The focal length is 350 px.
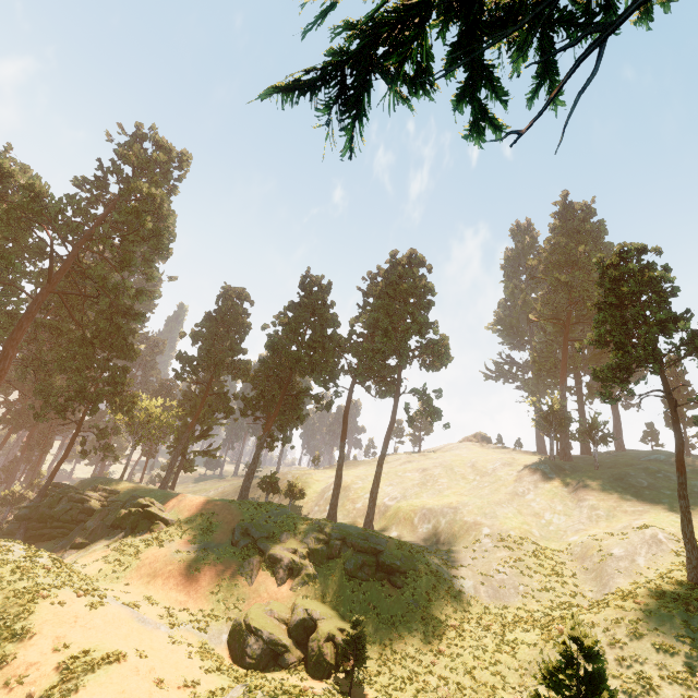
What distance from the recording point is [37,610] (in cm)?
1847

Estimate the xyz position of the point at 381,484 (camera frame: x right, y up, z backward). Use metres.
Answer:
(4.74, -20.01, -51.44)

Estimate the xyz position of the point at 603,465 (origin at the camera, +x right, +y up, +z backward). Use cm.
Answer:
(3493, -1593, -4788)

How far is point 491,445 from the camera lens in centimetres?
7106

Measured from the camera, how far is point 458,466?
55.0 meters

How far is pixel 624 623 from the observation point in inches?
739

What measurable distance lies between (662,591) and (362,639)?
17.4 metres

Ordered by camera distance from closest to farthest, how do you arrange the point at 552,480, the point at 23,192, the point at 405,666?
the point at 405,666, the point at 23,192, the point at 552,480

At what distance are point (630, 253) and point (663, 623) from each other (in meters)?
24.6

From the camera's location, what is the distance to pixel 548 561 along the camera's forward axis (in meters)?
29.0

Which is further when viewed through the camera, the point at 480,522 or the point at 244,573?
the point at 480,522

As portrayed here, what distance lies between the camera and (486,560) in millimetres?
30188

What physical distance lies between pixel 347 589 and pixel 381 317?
30.6 metres

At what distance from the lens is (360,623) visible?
20.0 m

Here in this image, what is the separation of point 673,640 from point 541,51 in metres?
25.8

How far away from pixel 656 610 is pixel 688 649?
2264 millimetres

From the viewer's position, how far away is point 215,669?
61.8 ft

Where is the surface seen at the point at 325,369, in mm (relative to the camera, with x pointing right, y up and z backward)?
(-2805, -2414, -41750)

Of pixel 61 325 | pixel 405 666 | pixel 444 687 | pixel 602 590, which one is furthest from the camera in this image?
pixel 61 325

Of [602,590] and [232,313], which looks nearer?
[602,590]

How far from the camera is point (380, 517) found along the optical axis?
43188mm

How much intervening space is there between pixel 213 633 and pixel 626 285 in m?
38.3

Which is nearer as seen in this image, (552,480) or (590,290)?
(552,480)
